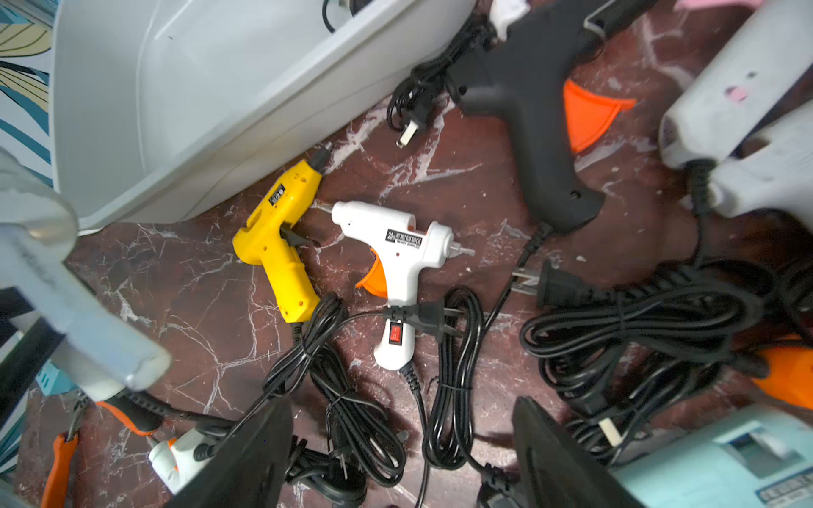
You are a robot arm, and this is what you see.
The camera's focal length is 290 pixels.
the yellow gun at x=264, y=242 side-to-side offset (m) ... left 0.127
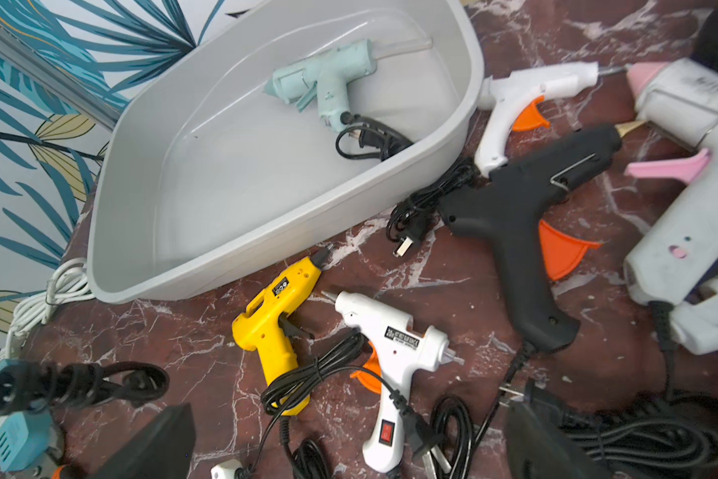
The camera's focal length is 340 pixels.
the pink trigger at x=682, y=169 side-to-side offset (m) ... right 0.241
